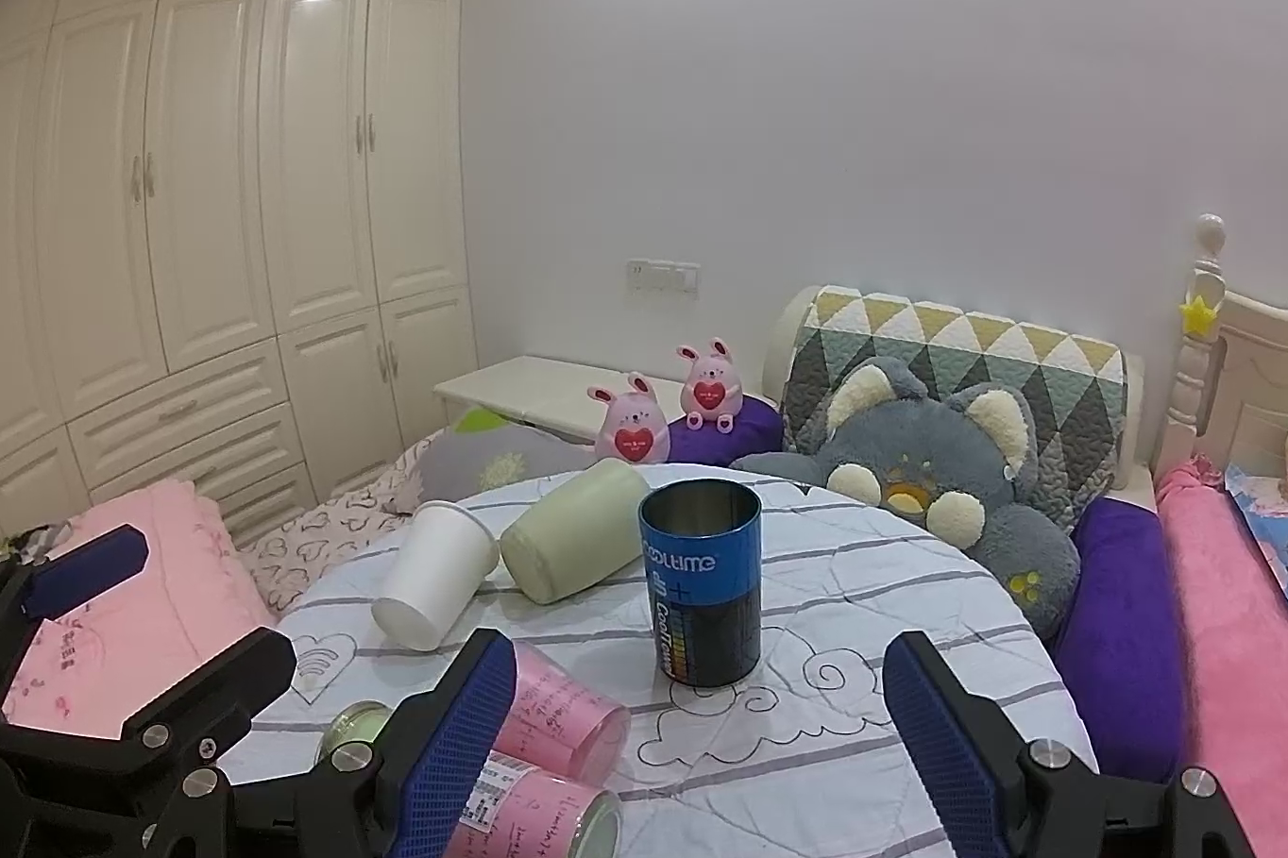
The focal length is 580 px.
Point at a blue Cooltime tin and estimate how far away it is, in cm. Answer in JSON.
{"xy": [701, 583], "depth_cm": 29.5}
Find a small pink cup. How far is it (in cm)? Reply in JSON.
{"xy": [567, 715], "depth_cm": 24.8}
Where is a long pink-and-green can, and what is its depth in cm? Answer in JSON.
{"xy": [529, 848], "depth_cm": 17.9}
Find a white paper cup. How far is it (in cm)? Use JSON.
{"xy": [436, 574], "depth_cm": 35.2}
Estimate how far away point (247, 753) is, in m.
0.248
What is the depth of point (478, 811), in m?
0.189
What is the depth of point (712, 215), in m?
1.336
